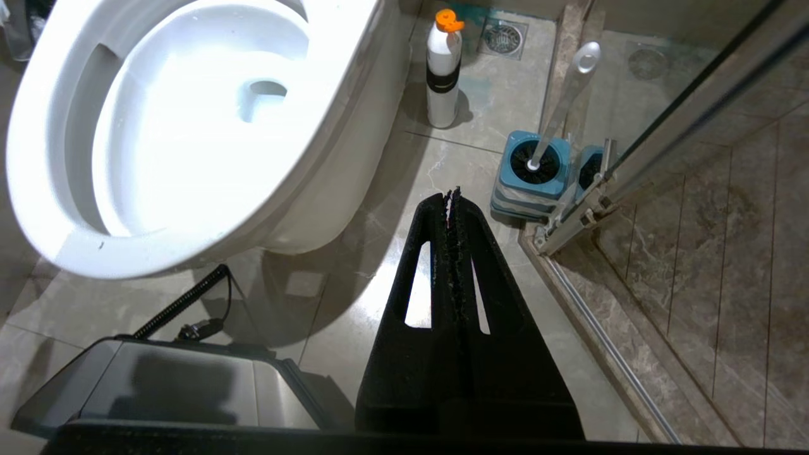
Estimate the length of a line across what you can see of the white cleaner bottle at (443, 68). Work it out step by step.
Physical size ~ 5.6 cm
Edge pixels: (426, 67), (459, 69)
Size in pixels = sqrt((459 - 426)**2 + (69 - 67)**2) = 33 px
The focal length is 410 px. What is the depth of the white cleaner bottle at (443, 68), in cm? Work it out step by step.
Depth = focal length * physical size / size in pixels = 410 * 5.6 / 33 = 69.6 cm
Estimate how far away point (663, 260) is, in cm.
72.4
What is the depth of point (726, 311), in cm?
69.6
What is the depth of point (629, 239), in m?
0.74
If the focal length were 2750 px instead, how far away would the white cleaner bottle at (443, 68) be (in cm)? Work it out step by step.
Depth = focal length * physical size / size in pixels = 2750 * 5.6 / 33 = 466.7 cm
